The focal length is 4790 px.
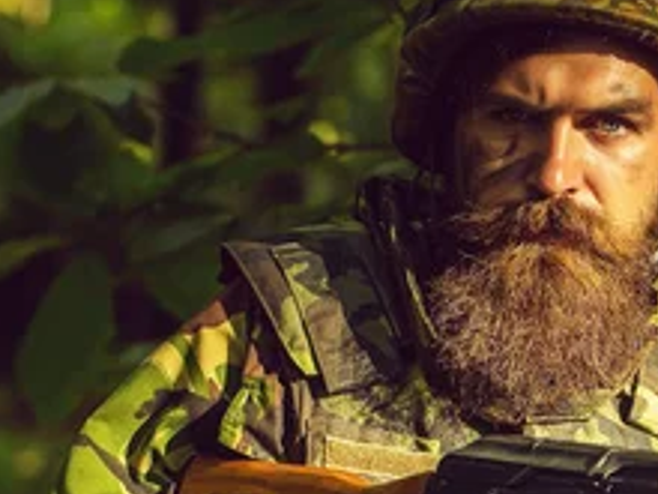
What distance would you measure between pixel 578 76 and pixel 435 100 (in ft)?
1.87

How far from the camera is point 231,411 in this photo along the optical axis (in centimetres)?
701

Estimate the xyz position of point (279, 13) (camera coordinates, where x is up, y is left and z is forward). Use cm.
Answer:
(44, 9, 900)

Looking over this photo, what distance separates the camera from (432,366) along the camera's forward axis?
23.6ft

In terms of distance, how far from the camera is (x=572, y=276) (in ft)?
23.5

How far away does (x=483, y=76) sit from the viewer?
7.54 m

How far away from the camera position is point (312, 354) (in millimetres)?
7073

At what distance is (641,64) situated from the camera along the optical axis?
746 centimetres

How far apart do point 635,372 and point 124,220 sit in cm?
210

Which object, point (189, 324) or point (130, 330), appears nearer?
point (189, 324)

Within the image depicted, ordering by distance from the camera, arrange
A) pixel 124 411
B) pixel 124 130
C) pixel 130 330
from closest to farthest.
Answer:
pixel 124 411
pixel 124 130
pixel 130 330

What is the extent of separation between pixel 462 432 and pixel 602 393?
0.24m

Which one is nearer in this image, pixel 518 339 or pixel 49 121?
pixel 518 339

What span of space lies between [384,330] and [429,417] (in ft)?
0.65

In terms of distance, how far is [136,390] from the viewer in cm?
708

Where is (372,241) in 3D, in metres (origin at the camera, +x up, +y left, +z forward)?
(0.01, -0.07, 7.50)

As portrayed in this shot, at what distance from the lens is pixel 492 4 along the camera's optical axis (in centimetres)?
730

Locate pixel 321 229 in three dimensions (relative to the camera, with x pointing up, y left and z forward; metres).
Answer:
(0.03, 0.01, 7.53)

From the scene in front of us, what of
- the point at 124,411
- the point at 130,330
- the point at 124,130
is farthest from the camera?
the point at 130,330

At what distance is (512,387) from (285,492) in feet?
1.73

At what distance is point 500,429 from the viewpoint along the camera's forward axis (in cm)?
714

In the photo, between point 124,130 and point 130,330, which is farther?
point 130,330

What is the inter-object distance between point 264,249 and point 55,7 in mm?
42583
